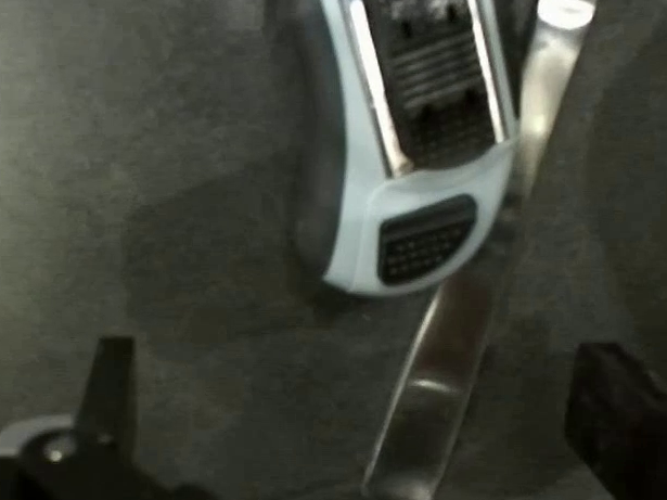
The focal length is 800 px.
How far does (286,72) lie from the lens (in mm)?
158

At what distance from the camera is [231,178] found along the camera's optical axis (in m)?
0.164

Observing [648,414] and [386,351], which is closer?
[648,414]

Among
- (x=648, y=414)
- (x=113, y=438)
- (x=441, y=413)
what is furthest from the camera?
(x=441, y=413)

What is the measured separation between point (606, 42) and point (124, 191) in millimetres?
100

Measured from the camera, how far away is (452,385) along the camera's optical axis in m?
0.194

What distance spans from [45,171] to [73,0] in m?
0.034

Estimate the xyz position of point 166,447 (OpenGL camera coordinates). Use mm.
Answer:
(-40, -48, -187)

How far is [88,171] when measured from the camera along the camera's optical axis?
158 millimetres

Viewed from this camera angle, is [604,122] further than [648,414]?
Yes

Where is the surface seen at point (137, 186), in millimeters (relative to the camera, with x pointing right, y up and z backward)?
(-41, 13, -161)

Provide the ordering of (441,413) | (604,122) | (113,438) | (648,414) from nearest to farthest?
(113,438)
(648,414)
(604,122)
(441,413)

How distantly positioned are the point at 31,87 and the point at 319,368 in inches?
3.49

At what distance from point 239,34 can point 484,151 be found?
5.1cm

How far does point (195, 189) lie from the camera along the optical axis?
0.537 ft

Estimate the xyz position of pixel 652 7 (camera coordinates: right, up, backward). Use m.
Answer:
(0.060, 0.046, -0.166)

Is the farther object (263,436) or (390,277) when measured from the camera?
(263,436)

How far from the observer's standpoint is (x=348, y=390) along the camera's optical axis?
189 mm

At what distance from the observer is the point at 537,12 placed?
162 millimetres

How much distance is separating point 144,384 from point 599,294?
0.345ft

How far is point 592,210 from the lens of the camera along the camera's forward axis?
0.182 metres

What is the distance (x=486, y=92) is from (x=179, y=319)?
8.0cm

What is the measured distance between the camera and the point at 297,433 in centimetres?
19.2
